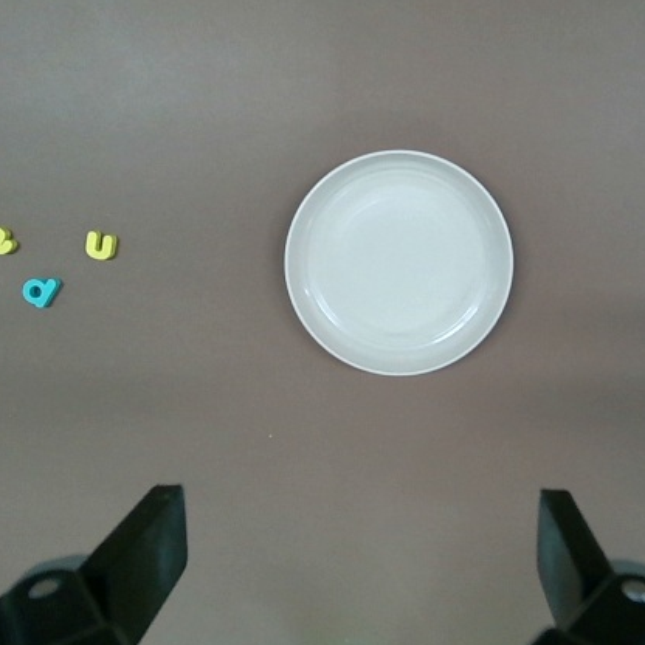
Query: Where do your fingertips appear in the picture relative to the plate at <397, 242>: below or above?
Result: below
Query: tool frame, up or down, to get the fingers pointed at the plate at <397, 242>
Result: up
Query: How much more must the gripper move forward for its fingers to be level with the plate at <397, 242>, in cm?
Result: 38.2 centimetres
